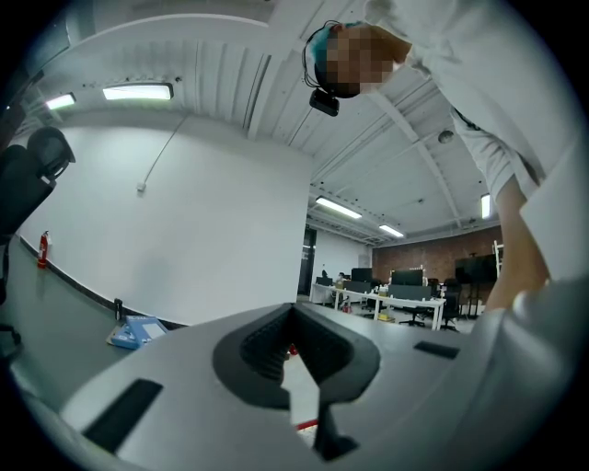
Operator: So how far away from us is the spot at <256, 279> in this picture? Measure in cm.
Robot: 134.1 cm, roughly.
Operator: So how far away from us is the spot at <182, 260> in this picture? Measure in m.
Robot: About 1.061 m from the camera.
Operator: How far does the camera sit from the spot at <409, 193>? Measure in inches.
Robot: Looks like 91.1 in.
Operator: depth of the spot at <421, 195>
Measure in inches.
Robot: Close to 88.7 in.
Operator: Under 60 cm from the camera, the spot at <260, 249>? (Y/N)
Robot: N
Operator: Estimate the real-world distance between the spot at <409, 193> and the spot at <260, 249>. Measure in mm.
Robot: Looks like 3011 mm.
